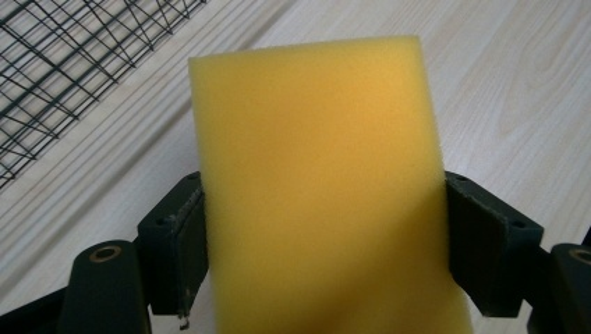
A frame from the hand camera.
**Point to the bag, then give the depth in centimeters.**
I don't see any bag in this image.

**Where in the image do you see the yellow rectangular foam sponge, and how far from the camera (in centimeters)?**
[317, 188], 7.4 centimeters

